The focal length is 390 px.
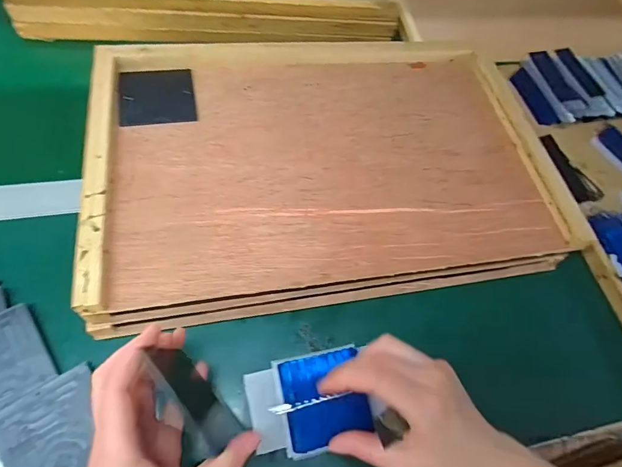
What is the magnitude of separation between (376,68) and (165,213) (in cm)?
31.3

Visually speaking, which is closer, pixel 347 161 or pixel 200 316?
pixel 200 316

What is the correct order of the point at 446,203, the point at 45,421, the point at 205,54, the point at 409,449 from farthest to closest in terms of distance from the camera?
1. the point at 205,54
2. the point at 446,203
3. the point at 45,421
4. the point at 409,449

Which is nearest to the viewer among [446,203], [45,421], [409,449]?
[409,449]

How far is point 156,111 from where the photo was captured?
1.367ft

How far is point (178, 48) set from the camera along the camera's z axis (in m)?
0.456

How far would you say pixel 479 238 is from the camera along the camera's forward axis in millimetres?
386

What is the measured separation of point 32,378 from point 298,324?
233mm

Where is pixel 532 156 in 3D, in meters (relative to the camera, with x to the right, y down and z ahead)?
(0.249, -0.087, 0.438)

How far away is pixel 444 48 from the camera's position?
1.691 ft

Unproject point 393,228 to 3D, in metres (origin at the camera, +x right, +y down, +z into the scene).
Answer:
(0.082, -0.005, 0.388)

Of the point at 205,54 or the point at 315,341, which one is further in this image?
the point at 205,54

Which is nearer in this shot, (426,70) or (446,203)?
(446,203)

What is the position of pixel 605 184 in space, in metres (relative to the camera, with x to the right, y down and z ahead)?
(0.387, -0.064, 0.514)

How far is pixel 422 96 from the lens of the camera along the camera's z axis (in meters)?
0.478

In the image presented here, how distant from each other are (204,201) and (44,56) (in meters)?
0.336

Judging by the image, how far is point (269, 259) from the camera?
1.163 feet

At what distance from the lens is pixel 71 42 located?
1.692 feet

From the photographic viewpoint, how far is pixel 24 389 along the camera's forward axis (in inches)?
12.63

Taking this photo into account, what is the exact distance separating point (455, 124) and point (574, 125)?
7.87 inches

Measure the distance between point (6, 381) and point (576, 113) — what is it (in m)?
0.702

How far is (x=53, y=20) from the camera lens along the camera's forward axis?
0.452m

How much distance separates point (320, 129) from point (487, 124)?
0.206m
